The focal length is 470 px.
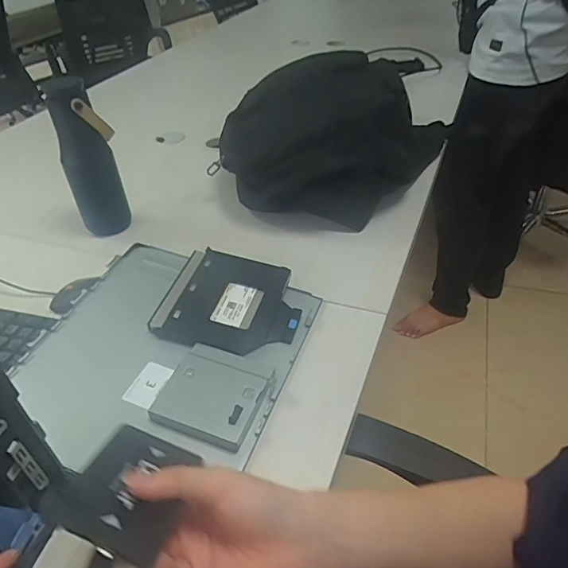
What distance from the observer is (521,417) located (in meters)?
1.33

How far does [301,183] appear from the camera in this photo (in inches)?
25.51

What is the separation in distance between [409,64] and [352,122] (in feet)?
2.48

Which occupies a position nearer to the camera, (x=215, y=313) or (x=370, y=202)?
(x=215, y=313)

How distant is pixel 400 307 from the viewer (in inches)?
68.18

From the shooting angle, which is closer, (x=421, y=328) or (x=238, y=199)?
(x=238, y=199)

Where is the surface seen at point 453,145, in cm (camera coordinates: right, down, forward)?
(39.0, -31.9, 108.9)

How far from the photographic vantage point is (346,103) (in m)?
0.68

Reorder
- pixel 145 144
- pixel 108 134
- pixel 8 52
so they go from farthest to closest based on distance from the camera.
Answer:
pixel 8 52
pixel 145 144
pixel 108 134

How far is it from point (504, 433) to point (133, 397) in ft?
3.79

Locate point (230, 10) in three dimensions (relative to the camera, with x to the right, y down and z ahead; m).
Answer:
(-0.285, -1.450, 2.519)

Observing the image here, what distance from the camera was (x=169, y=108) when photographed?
1.01 m

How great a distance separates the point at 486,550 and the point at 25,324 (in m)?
0.52

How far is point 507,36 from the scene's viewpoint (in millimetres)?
1113

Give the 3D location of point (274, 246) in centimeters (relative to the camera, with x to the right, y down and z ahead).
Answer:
(-1.5, -5.7, 72.0)

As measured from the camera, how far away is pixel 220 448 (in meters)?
0.43

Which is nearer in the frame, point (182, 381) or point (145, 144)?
point (182, 381)

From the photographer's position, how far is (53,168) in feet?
2.29

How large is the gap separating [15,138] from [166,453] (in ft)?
1.83

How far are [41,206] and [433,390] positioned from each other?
1129 mm

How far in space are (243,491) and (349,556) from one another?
0.291 ft

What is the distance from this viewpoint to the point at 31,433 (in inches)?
14.11

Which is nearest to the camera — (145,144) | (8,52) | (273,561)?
(273,561)
